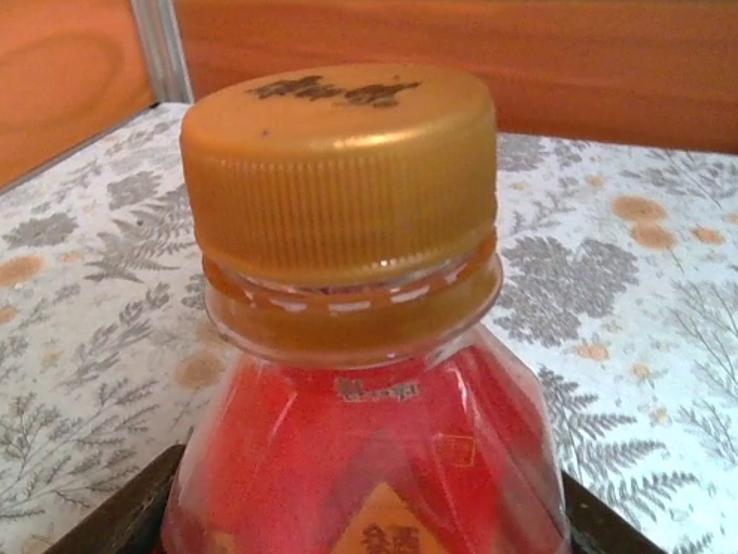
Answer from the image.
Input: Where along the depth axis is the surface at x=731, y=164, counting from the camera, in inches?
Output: 20.5 in
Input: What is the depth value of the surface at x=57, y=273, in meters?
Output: 0.428 m
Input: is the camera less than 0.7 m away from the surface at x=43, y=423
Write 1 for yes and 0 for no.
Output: 1
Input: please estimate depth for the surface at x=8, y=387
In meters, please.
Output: 0.332 m
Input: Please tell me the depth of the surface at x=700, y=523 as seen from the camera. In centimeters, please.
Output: 25.4 cm
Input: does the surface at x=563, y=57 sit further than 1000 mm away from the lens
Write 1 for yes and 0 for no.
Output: 0
